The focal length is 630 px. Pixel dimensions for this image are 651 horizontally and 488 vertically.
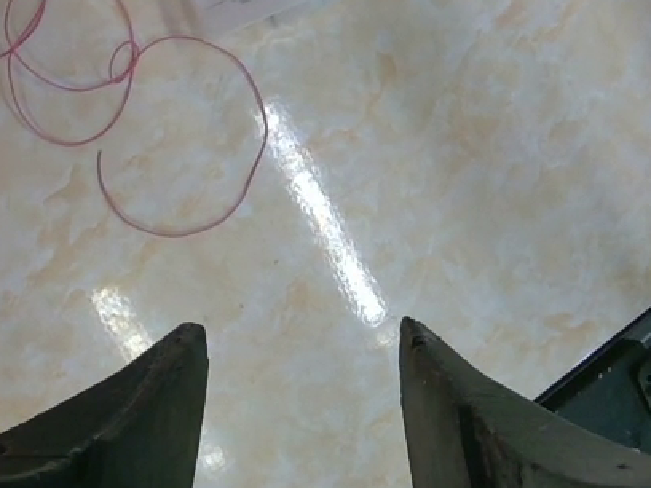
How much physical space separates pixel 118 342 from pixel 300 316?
0.116 metres

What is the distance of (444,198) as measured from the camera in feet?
1.452

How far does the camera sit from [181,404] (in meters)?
0.117

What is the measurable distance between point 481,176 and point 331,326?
0.153m

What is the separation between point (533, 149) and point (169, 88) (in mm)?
267

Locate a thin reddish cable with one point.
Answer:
(118, 66)

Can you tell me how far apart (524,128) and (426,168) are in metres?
0.087

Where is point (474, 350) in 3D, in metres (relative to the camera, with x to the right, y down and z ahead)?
(0.110, 0.078, 0.463)

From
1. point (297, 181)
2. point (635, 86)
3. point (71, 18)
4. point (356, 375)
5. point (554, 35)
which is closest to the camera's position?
point (71, 18)

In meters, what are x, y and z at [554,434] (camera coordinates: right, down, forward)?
(0.030, 0.025, 0.081)

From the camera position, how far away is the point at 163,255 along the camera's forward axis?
37.0cm

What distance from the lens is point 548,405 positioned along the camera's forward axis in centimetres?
49.7

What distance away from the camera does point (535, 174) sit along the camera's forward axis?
47.1 centimetres

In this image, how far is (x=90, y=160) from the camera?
35.0cm

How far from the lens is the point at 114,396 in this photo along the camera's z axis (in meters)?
0.095

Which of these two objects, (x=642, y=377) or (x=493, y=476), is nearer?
(x=493, y=476)

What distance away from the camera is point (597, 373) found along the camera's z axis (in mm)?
512
